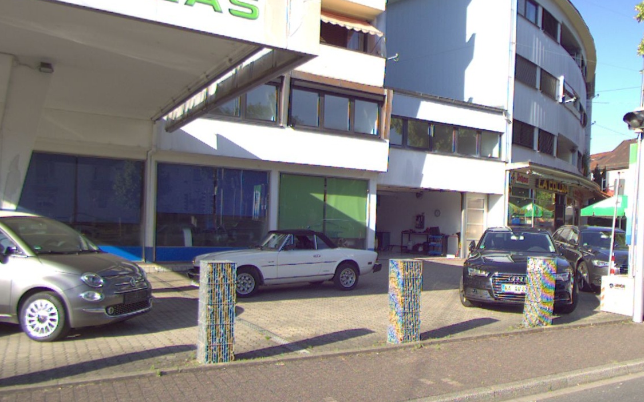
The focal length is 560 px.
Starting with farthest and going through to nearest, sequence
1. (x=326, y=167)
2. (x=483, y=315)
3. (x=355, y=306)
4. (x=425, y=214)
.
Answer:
(x=425, y=214), (x=326, y=167), (x=355, y=306), (x=483, y=315)

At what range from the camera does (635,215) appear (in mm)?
8507

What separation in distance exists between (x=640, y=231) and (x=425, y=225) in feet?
49.7

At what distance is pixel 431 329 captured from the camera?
24.7ft

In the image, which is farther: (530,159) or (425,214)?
(425,214)

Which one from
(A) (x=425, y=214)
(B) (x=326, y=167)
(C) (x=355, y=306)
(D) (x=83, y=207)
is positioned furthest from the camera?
(A) (x=425, y=214)

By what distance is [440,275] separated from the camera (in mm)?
14212

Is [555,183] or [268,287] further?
[555,183]

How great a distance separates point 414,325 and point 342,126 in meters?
12.4

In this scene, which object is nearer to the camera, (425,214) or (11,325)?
(11,325)

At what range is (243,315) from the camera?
854 centimetres

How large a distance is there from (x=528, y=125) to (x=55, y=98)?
18.6 metres

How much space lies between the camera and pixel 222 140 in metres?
16.9

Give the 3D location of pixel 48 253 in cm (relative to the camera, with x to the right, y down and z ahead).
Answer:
(-331, 63, 729)

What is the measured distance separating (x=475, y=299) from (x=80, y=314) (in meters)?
6.36

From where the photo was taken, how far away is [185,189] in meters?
17.2

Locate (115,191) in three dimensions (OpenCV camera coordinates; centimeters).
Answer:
(-564, -23, 1635)

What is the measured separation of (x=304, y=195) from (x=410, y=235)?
8707 mm

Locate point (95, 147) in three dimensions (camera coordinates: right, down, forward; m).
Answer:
(-6.02, -1.36, 16.07)

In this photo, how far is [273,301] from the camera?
32.7 feet

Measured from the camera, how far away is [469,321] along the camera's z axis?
805 centimetres

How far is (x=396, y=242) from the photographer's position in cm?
2687

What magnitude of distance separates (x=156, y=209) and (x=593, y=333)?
12.9m
